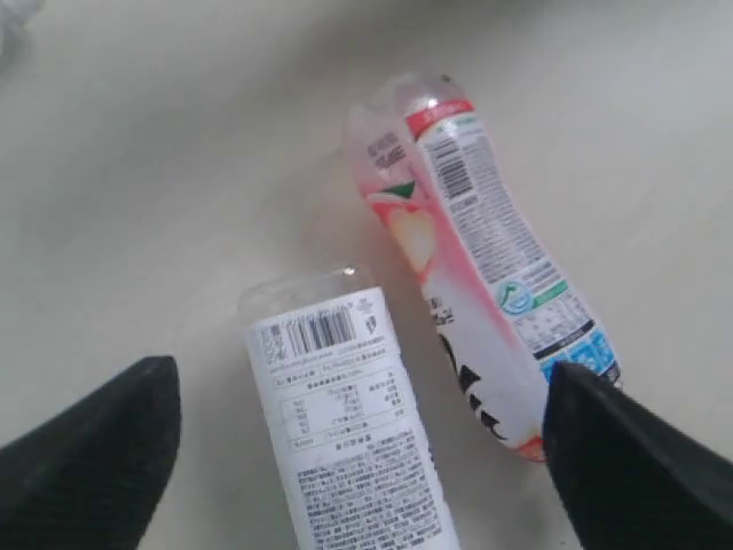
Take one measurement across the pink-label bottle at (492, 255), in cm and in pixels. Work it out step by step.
Real span ~ 5.3 cm
Edges: (424, 296), (533, 232)
Span in the image = sqrt((533 - 424)**2 + (296 - 232)**2) = 126 px
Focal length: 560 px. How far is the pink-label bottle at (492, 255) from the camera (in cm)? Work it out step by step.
Distance from the camera = focal length * real span / span in the image = 560 * 5.3 / 126 = 23.6 cm
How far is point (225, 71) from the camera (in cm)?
30.2
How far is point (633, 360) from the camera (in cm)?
28.5
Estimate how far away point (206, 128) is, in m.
0.296
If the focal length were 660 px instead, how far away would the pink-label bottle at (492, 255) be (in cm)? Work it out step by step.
Distance from the camera = focal length * real span / span in the image = 660 * 5.3 / 126 = 27.8 cm
